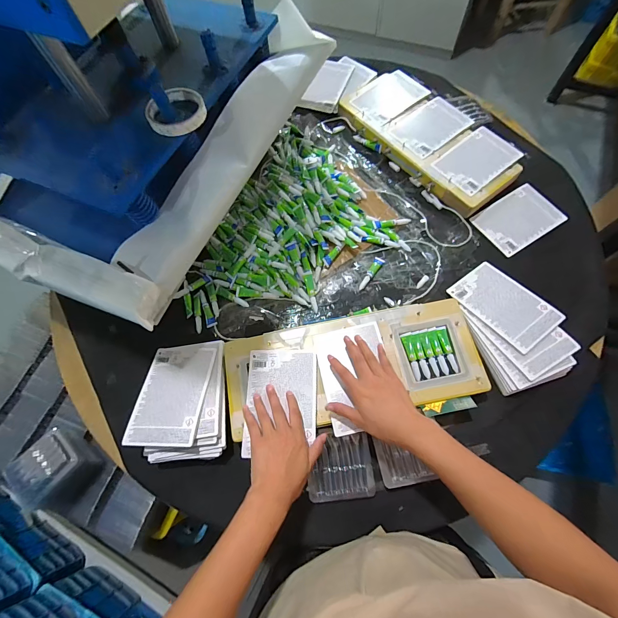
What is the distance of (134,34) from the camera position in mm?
605

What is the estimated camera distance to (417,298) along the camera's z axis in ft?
1.987

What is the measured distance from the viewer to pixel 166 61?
55.0 cm

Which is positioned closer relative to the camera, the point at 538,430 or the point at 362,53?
the point at 538,430

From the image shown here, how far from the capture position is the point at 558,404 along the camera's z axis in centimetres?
53.2

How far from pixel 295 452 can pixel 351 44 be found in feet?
8.855

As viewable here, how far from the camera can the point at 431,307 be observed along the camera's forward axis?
563 mm

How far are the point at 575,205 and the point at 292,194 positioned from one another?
61.6cm

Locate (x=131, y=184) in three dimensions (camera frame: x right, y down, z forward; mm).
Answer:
(-254, -178, 446)

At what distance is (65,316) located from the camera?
0.631 metres

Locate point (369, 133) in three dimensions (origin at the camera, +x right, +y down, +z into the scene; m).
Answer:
(0.145, -0.415, 0.741)

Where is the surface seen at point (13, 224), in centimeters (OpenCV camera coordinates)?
(-48.0, -13.8, 50.7)

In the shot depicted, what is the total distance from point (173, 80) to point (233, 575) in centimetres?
70.9

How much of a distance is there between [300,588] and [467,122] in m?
0.929

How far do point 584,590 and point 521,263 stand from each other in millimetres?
540

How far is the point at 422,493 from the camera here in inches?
18.89

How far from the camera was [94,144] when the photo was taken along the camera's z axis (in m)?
0.466

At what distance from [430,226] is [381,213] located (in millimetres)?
107

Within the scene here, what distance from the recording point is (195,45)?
1.815 ft

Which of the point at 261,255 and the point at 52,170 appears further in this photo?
the point at 261,255

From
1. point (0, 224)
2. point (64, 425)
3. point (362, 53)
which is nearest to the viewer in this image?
point (0, 224)

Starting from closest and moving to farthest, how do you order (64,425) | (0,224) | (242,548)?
(242,548), (0,224), (64,425)

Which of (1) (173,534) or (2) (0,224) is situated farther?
(1) (173,534)
